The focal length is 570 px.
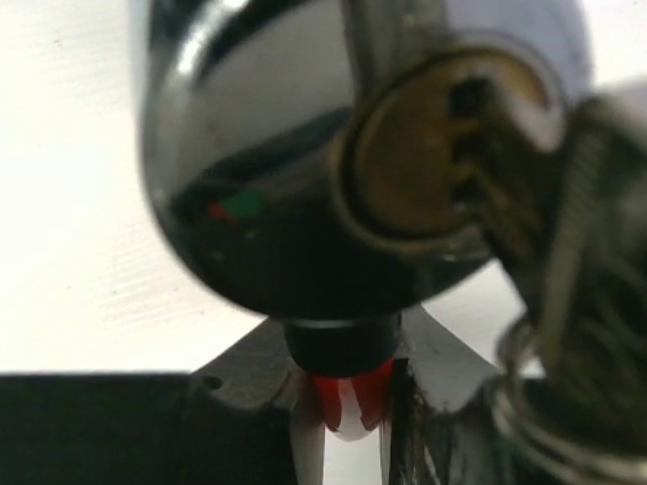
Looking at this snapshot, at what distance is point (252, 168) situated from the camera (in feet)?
0.213

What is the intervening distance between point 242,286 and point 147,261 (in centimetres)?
18.0

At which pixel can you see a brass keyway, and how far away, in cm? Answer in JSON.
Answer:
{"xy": [446, 153], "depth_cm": 6.7}

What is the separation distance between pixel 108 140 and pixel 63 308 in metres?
0.076

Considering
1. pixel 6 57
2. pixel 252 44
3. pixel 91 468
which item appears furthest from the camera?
pixel 6 57

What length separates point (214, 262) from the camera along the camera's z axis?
0.071 metres

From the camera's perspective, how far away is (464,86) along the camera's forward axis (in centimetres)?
6.4

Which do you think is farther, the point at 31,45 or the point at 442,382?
the point at 31,45

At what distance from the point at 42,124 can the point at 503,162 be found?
0.830ft

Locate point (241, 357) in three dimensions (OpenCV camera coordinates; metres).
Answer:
(-0.012, 0.017, 0.089)

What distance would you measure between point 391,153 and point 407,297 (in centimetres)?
2.1

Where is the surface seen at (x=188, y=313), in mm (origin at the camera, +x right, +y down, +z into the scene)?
(-54, 29, 235)

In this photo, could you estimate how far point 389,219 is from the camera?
7.1 cm

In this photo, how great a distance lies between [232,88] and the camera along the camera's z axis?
61 mm

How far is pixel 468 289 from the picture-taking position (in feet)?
0.774

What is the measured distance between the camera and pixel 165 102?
0.063m

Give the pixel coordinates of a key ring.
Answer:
(570, 466)

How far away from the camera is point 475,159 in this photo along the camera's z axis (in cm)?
6.8

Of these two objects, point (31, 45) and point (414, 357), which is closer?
point (414, 357)
